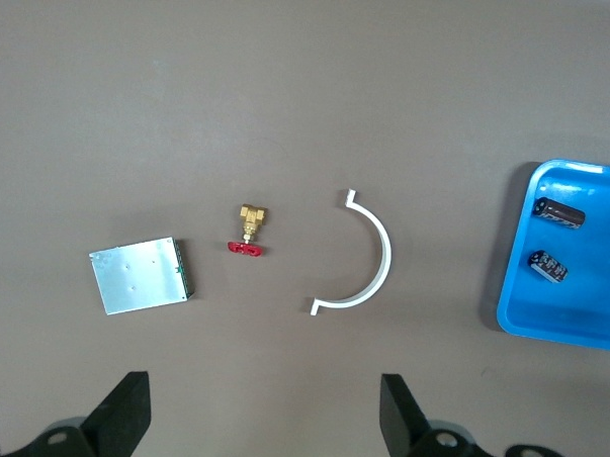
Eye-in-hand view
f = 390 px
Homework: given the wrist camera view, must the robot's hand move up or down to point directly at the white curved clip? Nudge it up.
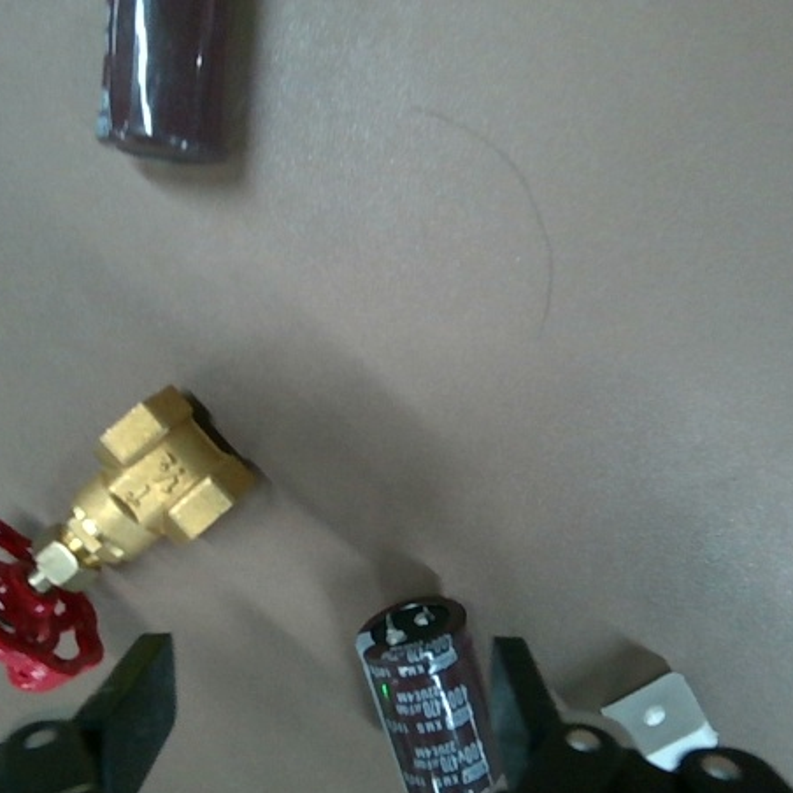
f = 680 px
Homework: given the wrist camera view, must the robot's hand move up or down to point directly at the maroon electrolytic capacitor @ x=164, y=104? Nudge it up.
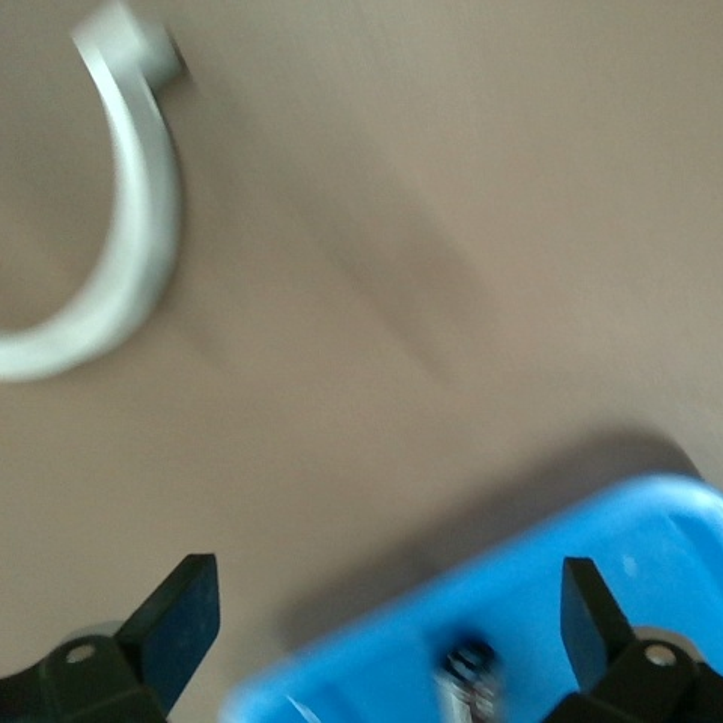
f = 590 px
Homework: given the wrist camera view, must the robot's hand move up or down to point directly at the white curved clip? Nudge it up.
